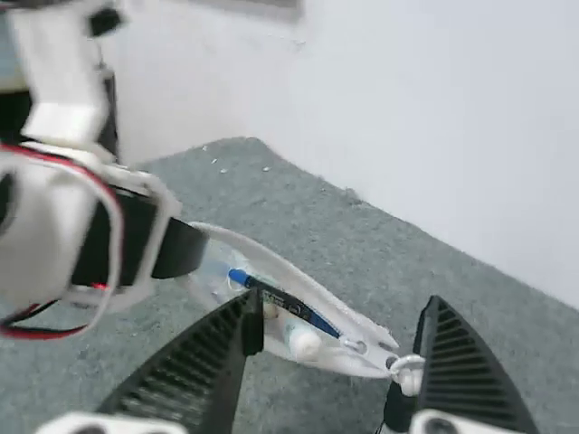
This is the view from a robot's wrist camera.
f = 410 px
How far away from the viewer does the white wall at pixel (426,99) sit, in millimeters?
~477 millimeters
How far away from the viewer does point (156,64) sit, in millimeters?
~909 millimeters
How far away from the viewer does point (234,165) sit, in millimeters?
~598 millimeters
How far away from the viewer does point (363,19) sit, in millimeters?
~501 millimeters
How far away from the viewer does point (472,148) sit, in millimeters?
~458 millimeters
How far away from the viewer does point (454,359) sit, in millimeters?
~94 millimeters
